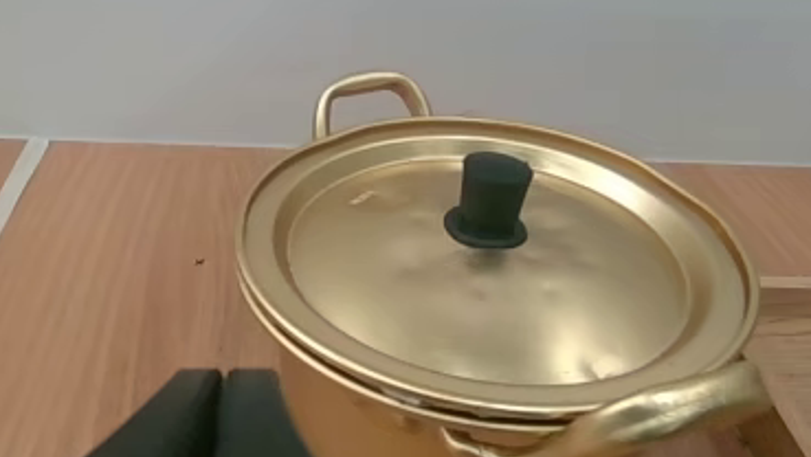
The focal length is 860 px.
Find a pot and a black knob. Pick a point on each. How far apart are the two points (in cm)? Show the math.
Pot: pixel (469, 447), depth ≈ 23.2 cm
Black knob: pixel (495, 203), depth ≈ 27.6 cm
Difference in the image plane ≈ 6.7 cm
Depth difference = 27.6 − 23.2 = 4.4 cm
Distance = √(difference in the image plane² + depth difference²) = √(6.7² + 4.4²) = 8.0 cm
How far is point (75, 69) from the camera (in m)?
0.48
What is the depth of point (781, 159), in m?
0.51
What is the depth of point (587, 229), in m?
0.30
